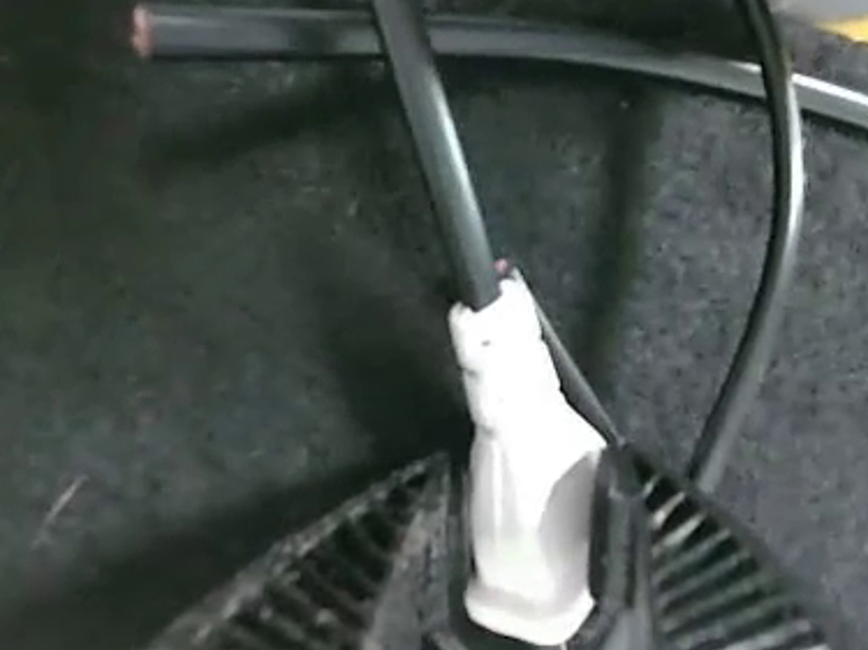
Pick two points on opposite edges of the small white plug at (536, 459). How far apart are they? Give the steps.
Real span ≈ 1.4 cm
Edge pixels: (472, 463), (599, 456)
Apparent span = √((599 - 472)² + (463 - 456)²) = 127 px
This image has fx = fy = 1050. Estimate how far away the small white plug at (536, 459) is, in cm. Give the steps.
Depth = focal length · real span / apparent span = 1050 · 1.4 / 127 = 11.6 cm
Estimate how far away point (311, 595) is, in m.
0.095
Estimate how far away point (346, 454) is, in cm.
12.6
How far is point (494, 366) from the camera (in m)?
0.114
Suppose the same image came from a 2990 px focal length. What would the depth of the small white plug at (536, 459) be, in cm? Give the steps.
Depth = focal length · real span / apparent span = 2990 · 1.4 / 127 = 33.0 cm
